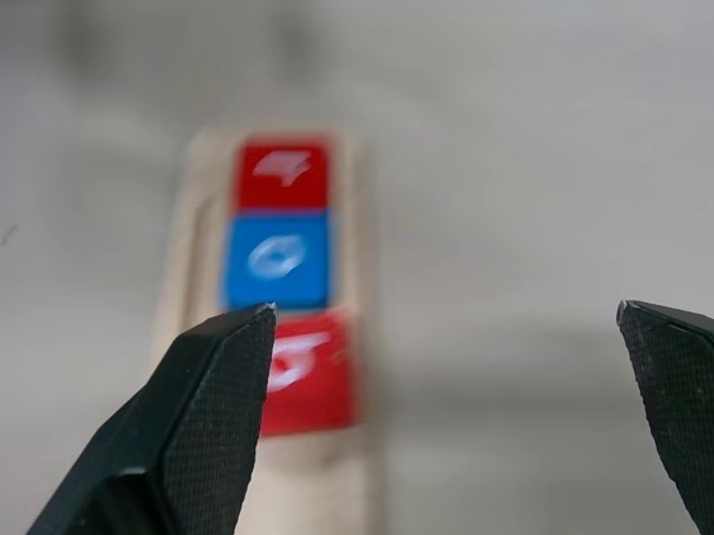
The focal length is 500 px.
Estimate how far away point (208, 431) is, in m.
0.07
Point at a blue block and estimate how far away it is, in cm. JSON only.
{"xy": [277, 262], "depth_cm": 14.9}
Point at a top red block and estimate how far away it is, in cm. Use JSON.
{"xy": [281, 172], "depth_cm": 16.5}
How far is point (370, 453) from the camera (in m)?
0.13
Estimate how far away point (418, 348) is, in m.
0.15
